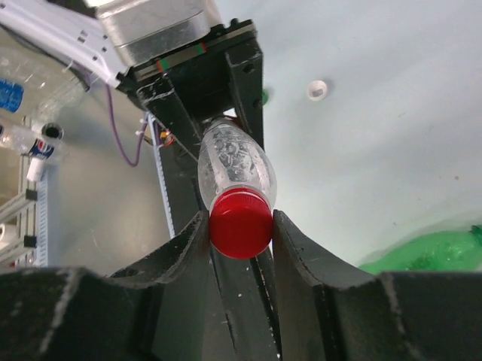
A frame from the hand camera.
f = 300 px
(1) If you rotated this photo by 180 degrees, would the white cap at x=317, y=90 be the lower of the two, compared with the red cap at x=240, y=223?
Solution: Yes.
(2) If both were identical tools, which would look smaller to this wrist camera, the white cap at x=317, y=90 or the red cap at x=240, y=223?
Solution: The white cap.
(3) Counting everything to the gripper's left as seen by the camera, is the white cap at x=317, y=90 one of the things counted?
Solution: No.
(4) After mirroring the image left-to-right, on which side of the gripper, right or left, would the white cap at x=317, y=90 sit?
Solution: Left.
